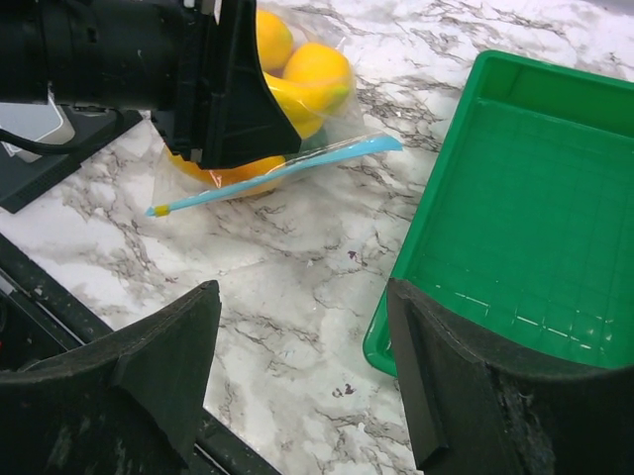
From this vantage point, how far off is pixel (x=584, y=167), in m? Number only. 0.430
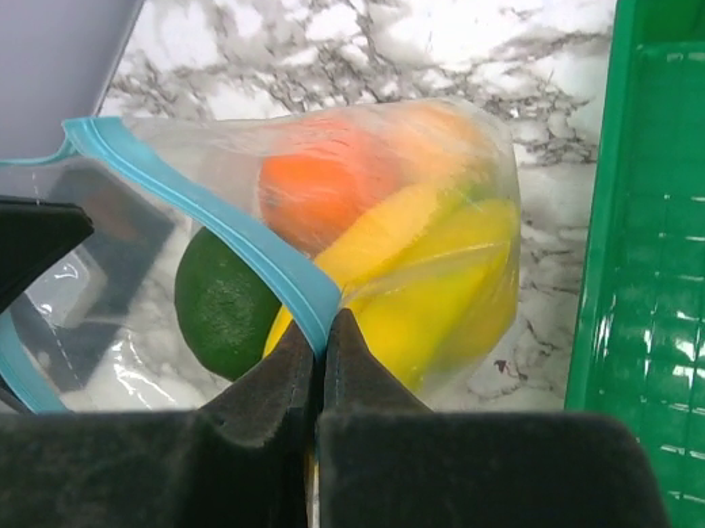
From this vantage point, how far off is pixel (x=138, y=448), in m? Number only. 0.032
